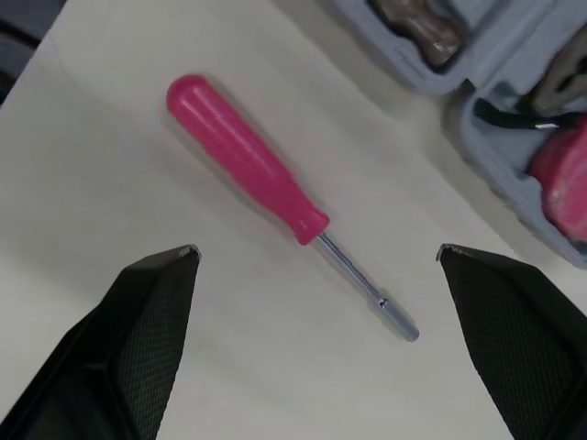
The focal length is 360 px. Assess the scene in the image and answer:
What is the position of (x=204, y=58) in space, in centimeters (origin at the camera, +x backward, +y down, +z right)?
(-14.2, -6.6, -3.5)

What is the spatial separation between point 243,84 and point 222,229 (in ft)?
0.208

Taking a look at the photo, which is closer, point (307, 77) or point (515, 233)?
point (307, 77)

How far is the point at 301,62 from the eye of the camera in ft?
0.484

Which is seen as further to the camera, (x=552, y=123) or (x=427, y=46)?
(x=552, y=123)

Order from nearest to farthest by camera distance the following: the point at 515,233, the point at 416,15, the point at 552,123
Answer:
the point at 416,15, the point at 552,123, the point at 515,233

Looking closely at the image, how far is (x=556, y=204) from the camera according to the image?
164 millimetres

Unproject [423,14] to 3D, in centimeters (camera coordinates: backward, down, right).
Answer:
(-13.5, -7.9, 4.9)

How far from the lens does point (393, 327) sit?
19.1 centimetres

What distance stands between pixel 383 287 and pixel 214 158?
0.347 ft

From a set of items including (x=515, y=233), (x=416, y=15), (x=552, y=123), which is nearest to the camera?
(x=416, y=15)

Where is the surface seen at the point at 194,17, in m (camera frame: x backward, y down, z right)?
(-0.137, -0.079, -0.038)

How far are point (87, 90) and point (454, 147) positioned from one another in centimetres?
15.9

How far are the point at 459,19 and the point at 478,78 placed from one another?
25mm

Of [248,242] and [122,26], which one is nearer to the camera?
[122,26]

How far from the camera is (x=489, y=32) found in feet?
0.459

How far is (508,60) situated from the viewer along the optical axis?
0.484 feet

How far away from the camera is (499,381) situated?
7.4cm

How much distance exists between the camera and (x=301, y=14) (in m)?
0.141

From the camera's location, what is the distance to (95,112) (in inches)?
5.57

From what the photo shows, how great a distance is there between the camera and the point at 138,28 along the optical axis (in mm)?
136

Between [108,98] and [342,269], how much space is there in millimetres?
127

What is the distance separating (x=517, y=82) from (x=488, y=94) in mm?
13
